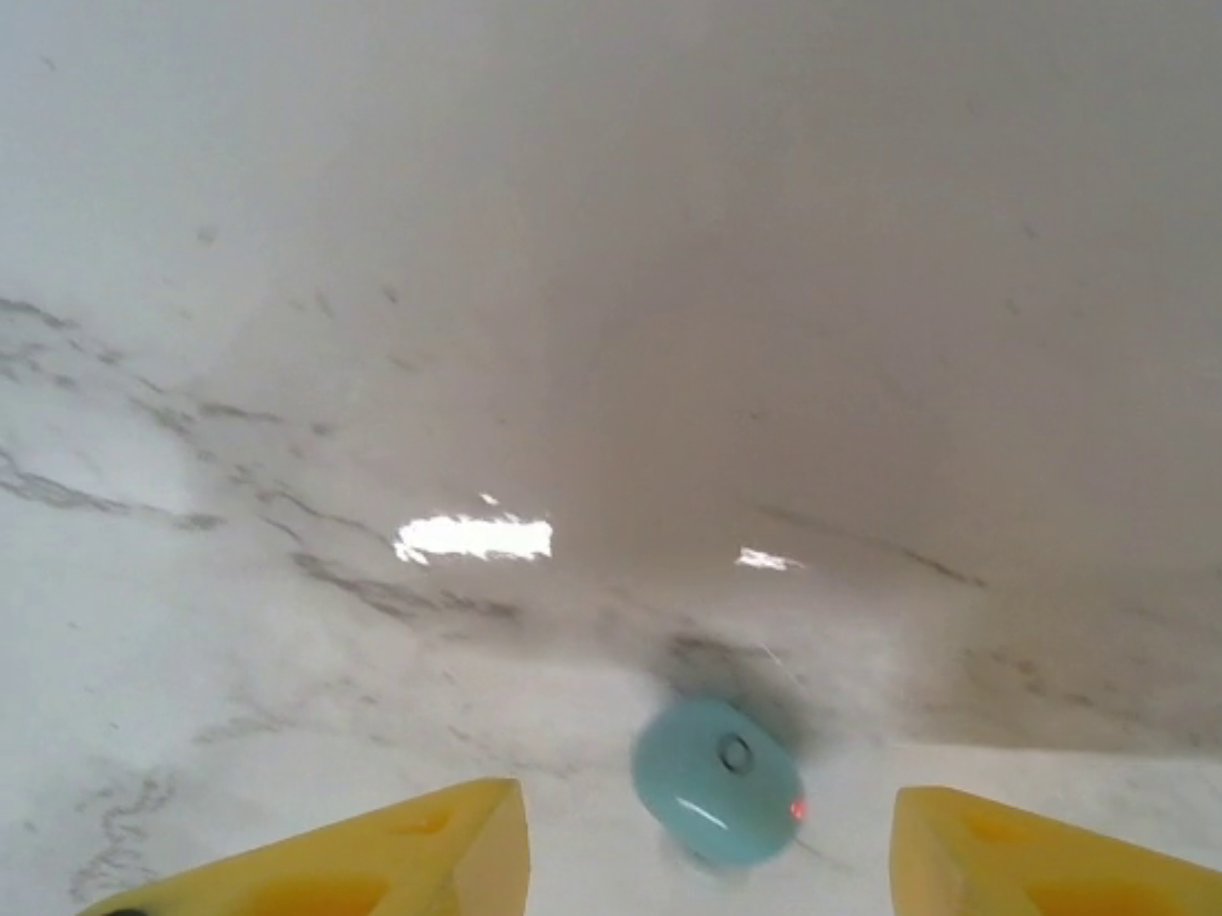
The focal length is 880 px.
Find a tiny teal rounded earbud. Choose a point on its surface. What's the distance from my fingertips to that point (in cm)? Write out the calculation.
Where the fingertips would meet: at (709, 820), depth ~ 9.3 cm
Tiny teal rounded earbud: at (713, 775), depth ~ 9.9 cm
Forward = object depth - fingertip depth = 9.9 - 9.3 = 0.6 cm
Right of the fingertips ~ 0.0 cm
Down from the fingertips ~ -0.3 cm
Straight-line distance = sqrt(forward**2 + right**2 + down**2) = sqrt(0.6**2 + 0.0**2 + (-0.3)**2) = 0.7 cm
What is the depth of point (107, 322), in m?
0.098
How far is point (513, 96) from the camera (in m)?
0.079
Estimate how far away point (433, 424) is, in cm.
9.6
